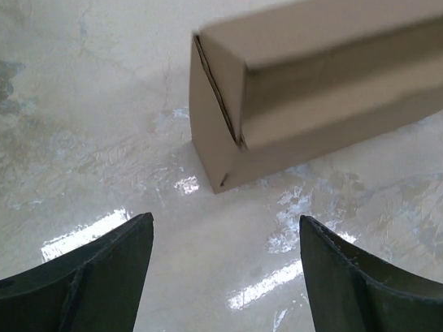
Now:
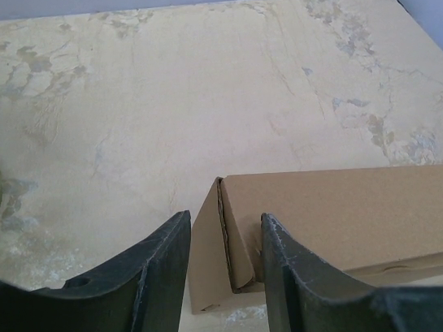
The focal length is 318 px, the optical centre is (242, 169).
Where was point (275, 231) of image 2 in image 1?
on the gripper
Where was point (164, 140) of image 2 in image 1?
[153, 8]
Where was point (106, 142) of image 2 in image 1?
[88, 14]
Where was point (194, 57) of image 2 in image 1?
out of view
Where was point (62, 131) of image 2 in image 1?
[38, 3]
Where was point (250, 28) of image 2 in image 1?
out of view
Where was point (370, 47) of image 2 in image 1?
out of view
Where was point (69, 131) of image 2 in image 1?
[46, 4]
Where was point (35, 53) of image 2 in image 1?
out of view
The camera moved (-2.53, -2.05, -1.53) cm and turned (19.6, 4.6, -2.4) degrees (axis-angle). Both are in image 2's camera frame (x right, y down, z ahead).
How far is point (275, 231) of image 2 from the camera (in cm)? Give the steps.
Same point in image 1: it moves with the camera, so can't triangulate
Depth by eye ≈ 11.7 cm
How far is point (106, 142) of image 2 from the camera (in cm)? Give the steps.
Same point in image 1: (88, 14)
Lens distortion: small
Corrected for the turn = (88, 14) rotated by (-19.6, -4.6, 2.4) degrees = (77, 124)
Disparity in x = 77 - 106 = -29 px
Pixels from centre = 77 - 242 = -165 px
Depth = (focal length · move right - pixels from centre · move ahead) / disparity = (318 · (-2.53) - (-165) · (-1.53)) / (-29) = (-804.54 - 252.45) / (-29) = -1056.99 / (-29) = 36.4 cm
